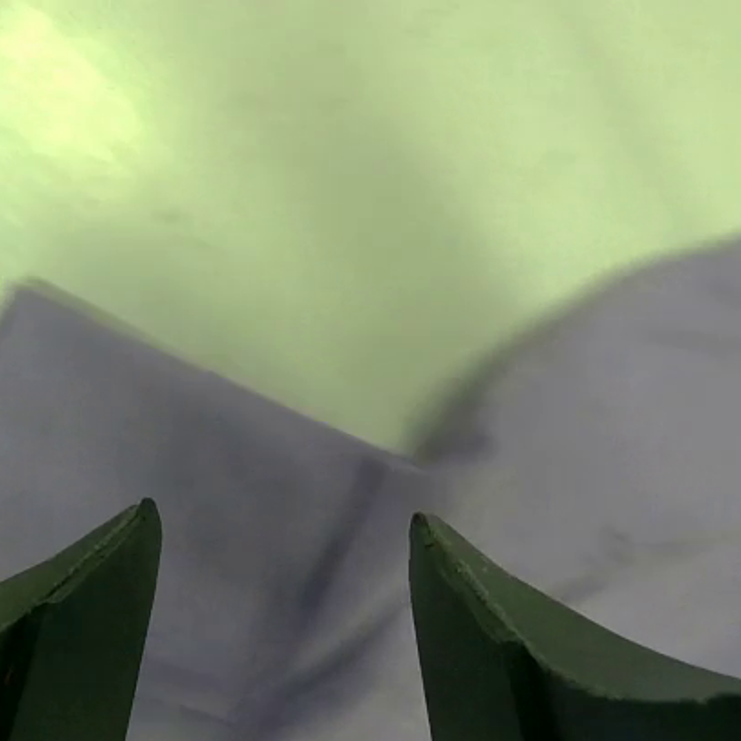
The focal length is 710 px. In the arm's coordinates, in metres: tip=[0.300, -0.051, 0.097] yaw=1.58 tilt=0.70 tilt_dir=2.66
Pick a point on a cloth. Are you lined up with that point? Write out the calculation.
Cloth: pixel (651, 454)
Where the gripper would land, going straight down: (195, 425)
Error right in the picture ≈ 0.184 m
Error up in the picture ≈ -0.026 m
Picture right, in the arm's axes = (cos(yaw), sin(yaw)) = (cos(1.58), sin(1.58)) = (-0.009, 1.000)
Picture up, in the arm's axes = (-sin(yaw), cos(yaw)) = (-1.000, -0.009)
Move = error right * picture right + error up * picture up = 0.184 * (-0.009, 1.000) + (-0.026) * (-1.000, -0.009) = (0.024, 0.184) m
Target = tip + move = (0.300, -0.051) + (0.024, 0.184) = (0.324, 0.133) m
Length of the move = sqrt(0.024^2 + 0.184^2) = 0.186 m
Lined up (within 0.02 m)? 0.186 >= 0.02, so no
